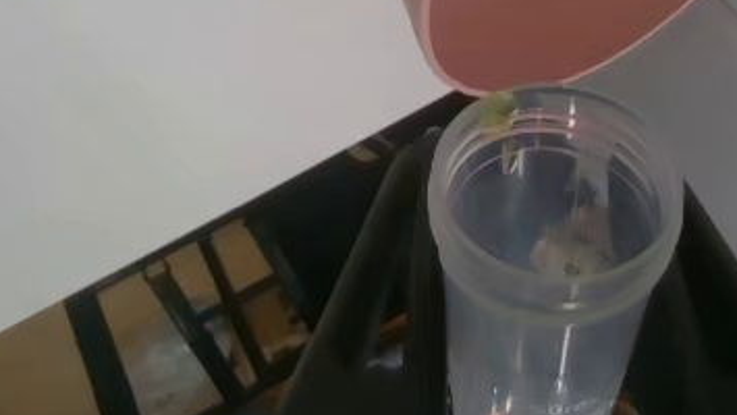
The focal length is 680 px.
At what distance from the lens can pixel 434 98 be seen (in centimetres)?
38.7

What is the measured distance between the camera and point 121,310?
88.3 cm

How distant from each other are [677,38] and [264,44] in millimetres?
293

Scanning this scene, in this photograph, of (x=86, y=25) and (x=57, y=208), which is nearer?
(x=86, y=25)

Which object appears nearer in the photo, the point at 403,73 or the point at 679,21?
the point at 403,73

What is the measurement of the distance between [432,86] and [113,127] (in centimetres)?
16.5

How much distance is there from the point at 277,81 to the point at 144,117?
2.25 inches

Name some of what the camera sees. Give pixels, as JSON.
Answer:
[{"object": "tube", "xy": [555, 308]}]

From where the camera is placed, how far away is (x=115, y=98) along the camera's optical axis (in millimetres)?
277

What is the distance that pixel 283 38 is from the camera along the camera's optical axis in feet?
0.950

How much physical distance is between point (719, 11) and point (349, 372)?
15.88 inches

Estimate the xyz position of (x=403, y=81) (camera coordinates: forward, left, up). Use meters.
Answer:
(0.357, -0.020, 0.066)

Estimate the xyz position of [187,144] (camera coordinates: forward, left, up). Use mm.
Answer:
(321, 80, 29)

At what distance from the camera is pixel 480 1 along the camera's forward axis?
0.259 m

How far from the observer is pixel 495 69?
24.9cm

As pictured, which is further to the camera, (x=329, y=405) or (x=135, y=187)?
(x=135, y=187)

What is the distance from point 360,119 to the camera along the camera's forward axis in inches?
14.52

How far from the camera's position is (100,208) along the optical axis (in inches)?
13.15
